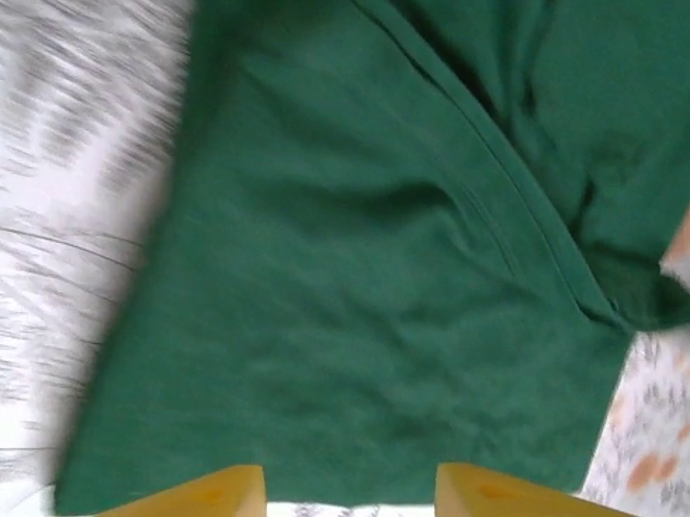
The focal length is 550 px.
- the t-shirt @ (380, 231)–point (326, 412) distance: 9 centimeters
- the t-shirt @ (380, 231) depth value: 23 centimeters
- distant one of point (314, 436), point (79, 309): point (314, 436)
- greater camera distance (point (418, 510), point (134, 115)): point (418, 510)
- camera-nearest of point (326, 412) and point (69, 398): point (69, 398)
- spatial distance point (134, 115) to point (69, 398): 10 centimeters
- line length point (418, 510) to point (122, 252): 22 centimeters
